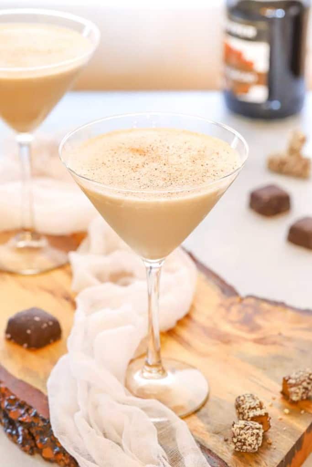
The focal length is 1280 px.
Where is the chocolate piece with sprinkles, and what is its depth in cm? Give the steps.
Position in the image: (252, 410)
Edges: (237, 396), (270, 425)
Size in pixels = sqrt((270 - 237)^2 + (425 - 396)^2) = 44 px
True size: about 2.5 cm
Distance = focal length * true size / size in pixels = 1280 * 2.5 / 44 = 72.7 cm
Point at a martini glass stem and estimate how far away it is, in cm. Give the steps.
Position in the image: (154, 321)
Edges: (153, 261), (153, 378)
Size in pixels = 378 - 261 = 117 px
True size: about 7.1 cm
Distance = focal length * true size / size in pixels = 1280 * 7.1 / 117 = 77.7 cm
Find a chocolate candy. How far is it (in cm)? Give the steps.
Position in the image: (33, 329)
Edges: (6, 328), (60, 329)
Size in pixels = sqrt((60 - 6)^2 + (329 - 328)^2) = 54 px
True size: about 3.4 cm
Distance = focal length * true size / size in pixels = 1280 * 3.4 / 54 = 80.6 cm
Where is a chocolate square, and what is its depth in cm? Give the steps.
Position in the image: (270, 200)
Edges: (250, 199), (290, 200)
Size in pixels = sqrt((290 - 250)^2 + (200 - 199)^2) = 40 px
True size: about 3.1 cm
Distance = focal length * true size / size in pixels = 1280 * 3.1 / 40 = 99.2 cm
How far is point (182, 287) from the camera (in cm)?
85.5
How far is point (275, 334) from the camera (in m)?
0.83
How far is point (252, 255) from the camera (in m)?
0.94
